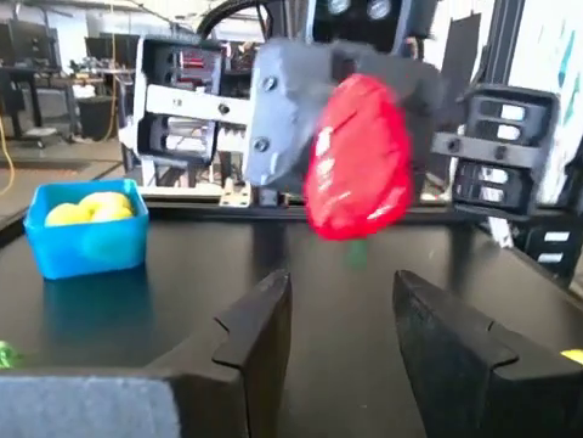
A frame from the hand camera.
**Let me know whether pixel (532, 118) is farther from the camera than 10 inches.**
No

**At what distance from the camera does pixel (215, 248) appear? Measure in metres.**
0.530 metres

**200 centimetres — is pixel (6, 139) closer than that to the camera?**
No

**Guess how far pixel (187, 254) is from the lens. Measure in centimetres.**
50.7 centimetres

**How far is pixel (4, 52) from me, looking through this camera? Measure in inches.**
153.4 inches

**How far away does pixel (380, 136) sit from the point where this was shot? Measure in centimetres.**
8.8 centimetres

